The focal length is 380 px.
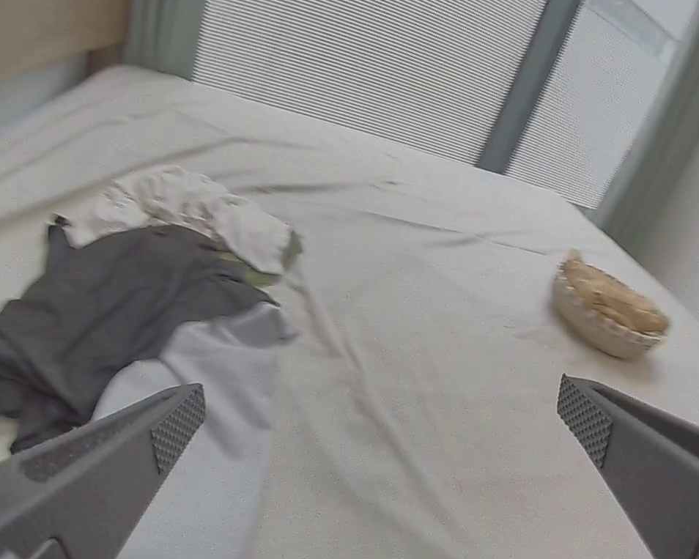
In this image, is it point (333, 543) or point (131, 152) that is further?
point (131, 152)

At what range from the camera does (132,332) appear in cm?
35.5

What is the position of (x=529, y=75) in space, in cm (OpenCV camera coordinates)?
(77.3, -84.7, 135.1)

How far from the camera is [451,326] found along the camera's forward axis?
1.991ft

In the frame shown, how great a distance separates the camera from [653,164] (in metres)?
1.54

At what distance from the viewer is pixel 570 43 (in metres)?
1.25

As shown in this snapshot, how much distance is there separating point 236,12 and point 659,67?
78.52 inches

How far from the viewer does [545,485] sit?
16.12 inches

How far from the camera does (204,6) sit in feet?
3.34

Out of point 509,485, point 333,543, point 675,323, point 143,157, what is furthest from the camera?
point 675,323

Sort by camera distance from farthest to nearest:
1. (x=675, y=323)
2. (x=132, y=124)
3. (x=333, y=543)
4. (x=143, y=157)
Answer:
(x=675, y=323) → (x=132, y=124) → (x=143, y=157) → (x=333, y=543)

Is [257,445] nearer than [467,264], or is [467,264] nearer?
[257,445]

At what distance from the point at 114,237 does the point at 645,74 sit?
7.096 ft

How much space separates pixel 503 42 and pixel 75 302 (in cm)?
169.4

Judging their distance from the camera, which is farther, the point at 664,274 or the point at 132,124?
the point at 664,274

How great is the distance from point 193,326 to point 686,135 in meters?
2.33

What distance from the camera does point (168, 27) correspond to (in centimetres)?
100.8

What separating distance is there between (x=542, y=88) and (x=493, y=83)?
0.714 ft

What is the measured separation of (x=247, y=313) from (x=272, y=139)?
666mm

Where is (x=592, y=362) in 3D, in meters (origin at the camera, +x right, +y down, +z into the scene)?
(0.433, 0.167, 0.617)

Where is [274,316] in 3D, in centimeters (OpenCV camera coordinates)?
(-9.0, 4.5, 46.2)

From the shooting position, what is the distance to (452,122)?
1520 millimetres

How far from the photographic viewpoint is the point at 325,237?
0.69 meters
